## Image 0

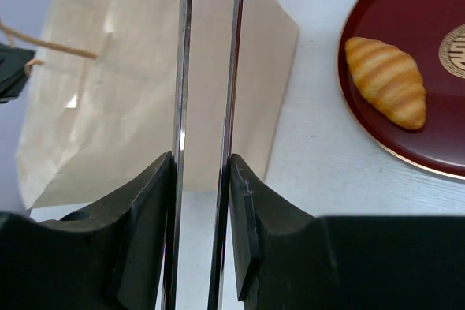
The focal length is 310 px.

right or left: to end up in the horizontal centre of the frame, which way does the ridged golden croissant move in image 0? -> left
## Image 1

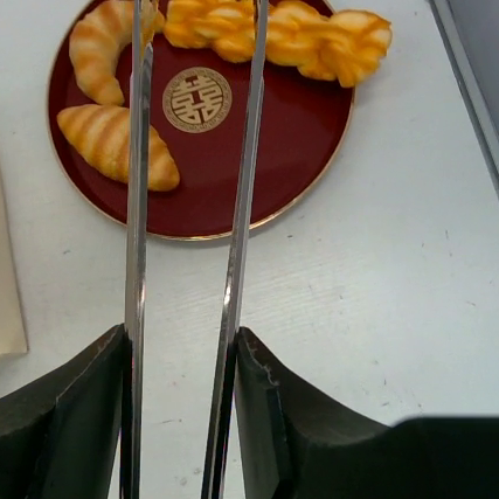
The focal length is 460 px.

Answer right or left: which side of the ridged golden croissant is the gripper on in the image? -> right
